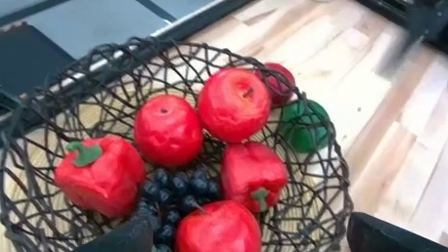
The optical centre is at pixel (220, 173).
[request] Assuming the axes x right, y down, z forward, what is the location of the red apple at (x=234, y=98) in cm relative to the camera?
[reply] (1.3, -7.8, 33.0)
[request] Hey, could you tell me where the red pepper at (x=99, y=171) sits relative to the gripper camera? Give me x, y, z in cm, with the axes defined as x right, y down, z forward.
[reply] (-10.9, -0.1, 28.3)
